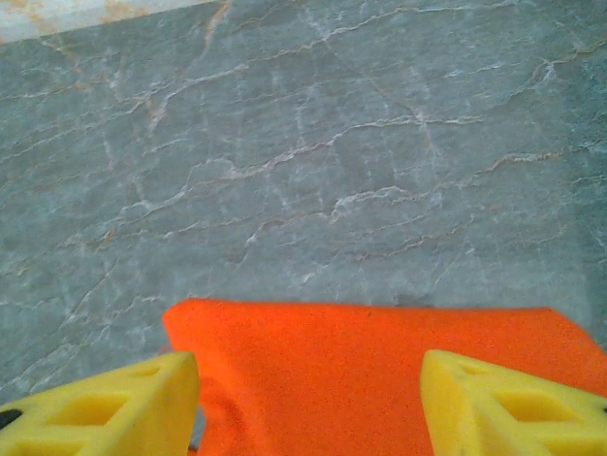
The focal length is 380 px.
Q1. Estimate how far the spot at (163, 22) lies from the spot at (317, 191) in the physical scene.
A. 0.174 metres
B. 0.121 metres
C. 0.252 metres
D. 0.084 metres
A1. A

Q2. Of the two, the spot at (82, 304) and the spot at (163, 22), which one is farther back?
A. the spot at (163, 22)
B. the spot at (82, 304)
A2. A

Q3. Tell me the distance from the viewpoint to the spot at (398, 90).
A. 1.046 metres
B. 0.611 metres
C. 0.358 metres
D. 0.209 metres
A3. D

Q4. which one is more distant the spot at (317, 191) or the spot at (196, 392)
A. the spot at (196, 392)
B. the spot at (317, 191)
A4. B

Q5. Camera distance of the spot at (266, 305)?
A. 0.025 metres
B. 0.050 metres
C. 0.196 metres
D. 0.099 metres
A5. C

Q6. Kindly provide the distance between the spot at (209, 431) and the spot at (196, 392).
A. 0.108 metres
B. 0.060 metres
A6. A

